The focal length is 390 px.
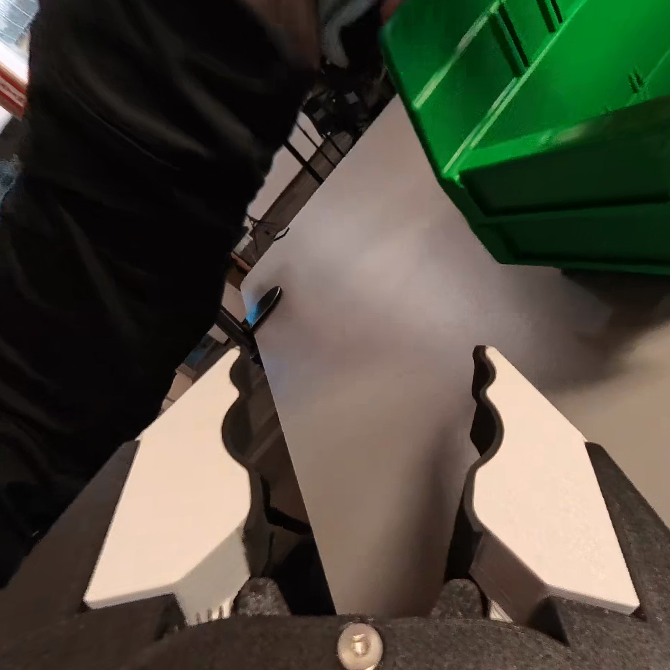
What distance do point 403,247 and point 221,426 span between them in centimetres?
28.4

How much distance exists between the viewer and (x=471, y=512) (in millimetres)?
68

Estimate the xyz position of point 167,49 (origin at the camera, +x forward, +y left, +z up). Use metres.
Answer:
(0.157, 0.058, 0.098)

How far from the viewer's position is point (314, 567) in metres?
0.248

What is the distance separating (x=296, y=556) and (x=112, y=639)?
0.324 meters

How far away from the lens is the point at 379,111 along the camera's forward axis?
138.16 inches

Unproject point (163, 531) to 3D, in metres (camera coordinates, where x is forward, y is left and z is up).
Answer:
(0.066, 0.030, -0.035)

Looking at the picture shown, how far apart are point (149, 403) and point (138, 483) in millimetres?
216

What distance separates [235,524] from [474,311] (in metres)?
0.190

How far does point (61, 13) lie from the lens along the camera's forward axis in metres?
0.156

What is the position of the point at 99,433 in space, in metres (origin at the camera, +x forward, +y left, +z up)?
(0.259, 0.152, -0.068)

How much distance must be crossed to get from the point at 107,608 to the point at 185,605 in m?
0.011

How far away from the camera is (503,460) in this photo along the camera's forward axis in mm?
80

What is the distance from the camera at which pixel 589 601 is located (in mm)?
53

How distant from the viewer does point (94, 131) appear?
167 millimetres

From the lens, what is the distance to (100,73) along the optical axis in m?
0.162

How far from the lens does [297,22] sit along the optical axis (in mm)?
162

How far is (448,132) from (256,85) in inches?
3.01
